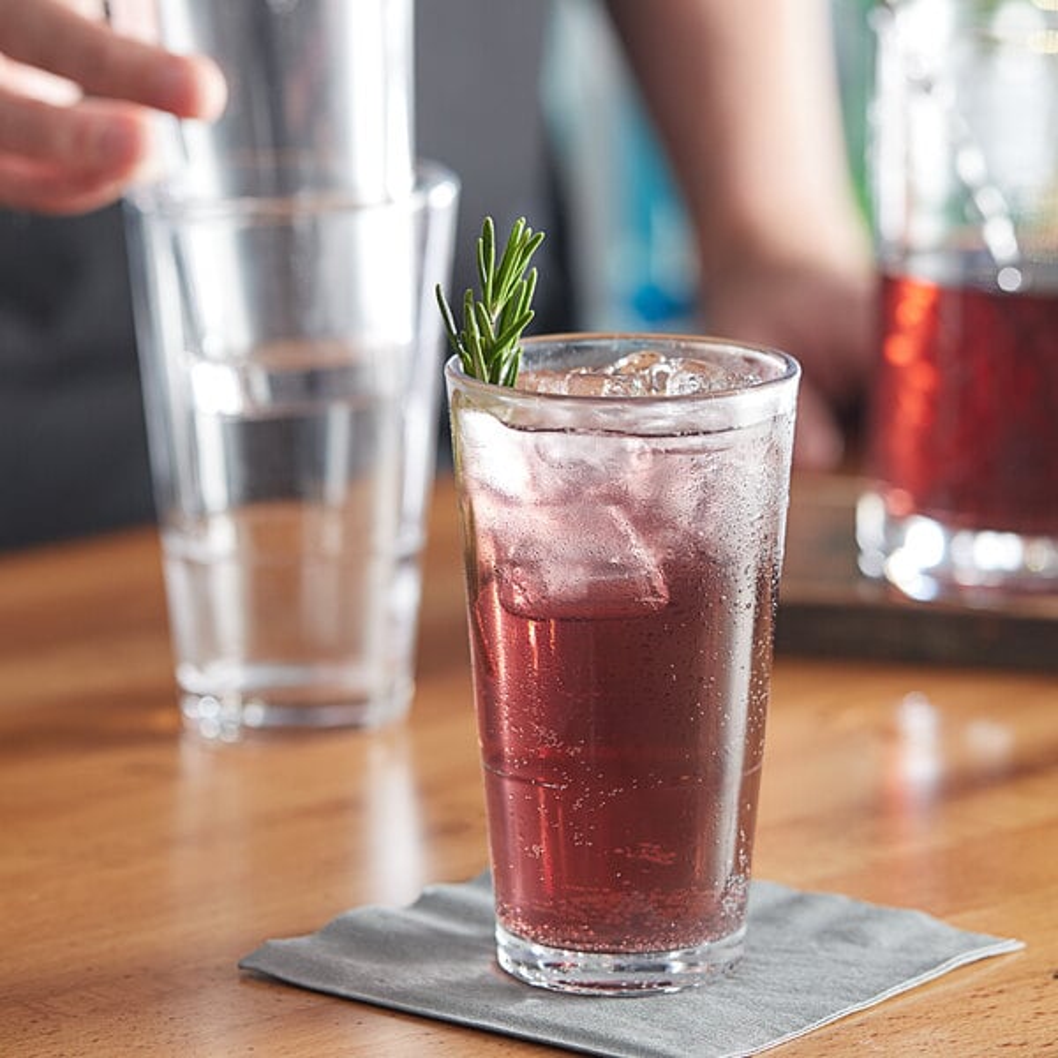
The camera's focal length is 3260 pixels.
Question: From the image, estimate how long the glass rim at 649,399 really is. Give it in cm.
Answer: 8.7 centimetres

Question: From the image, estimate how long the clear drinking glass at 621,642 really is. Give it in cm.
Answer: 16.4 centimetres

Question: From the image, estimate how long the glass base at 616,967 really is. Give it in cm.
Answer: 5.9 centimetres

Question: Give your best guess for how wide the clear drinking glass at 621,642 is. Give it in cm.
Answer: 7.4 centimetres

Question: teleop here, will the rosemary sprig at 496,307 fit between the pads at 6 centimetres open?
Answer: Yes

